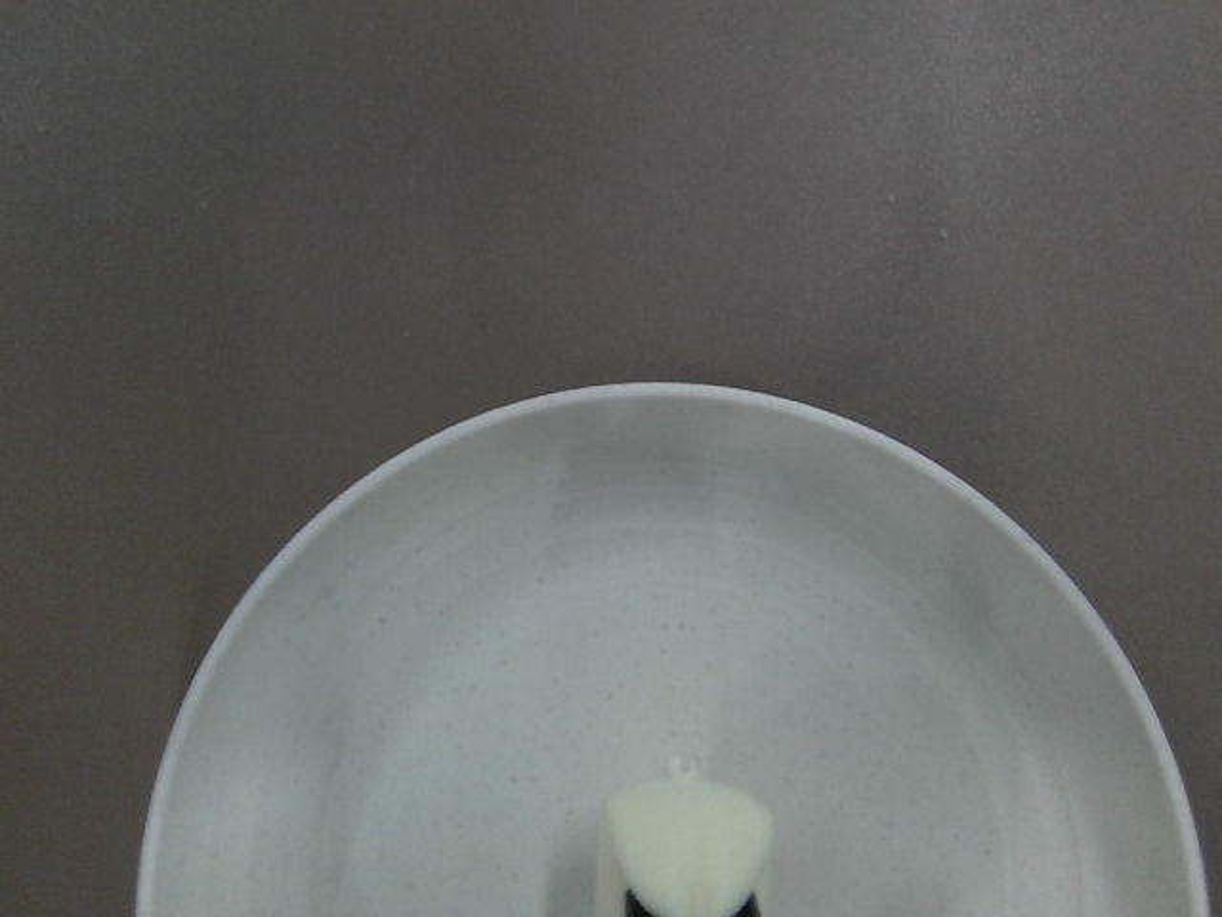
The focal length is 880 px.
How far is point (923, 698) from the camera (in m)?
0.183
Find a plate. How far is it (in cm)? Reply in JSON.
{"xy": [600, 587], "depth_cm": 19.2}
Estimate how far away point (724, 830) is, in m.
0.159
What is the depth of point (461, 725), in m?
0.189
